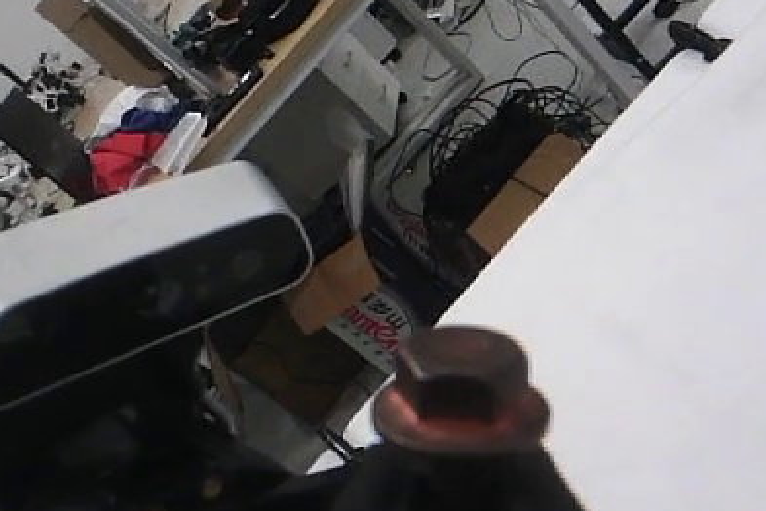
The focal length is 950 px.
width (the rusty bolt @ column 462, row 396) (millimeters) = 18
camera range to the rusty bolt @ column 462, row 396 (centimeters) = 11.0
